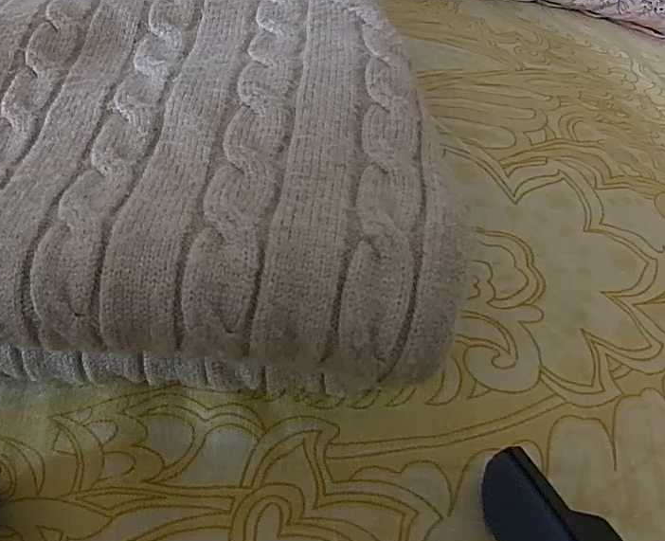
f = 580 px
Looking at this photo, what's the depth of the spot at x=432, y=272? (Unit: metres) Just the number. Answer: 0.097
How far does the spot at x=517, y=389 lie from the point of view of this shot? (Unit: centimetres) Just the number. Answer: 13.5
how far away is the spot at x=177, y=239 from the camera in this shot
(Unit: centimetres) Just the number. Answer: 9.4
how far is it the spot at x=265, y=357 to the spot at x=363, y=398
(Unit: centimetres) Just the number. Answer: 3.9
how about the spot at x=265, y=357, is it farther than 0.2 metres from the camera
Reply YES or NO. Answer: NO
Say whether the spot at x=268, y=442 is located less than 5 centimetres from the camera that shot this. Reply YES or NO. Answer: NO
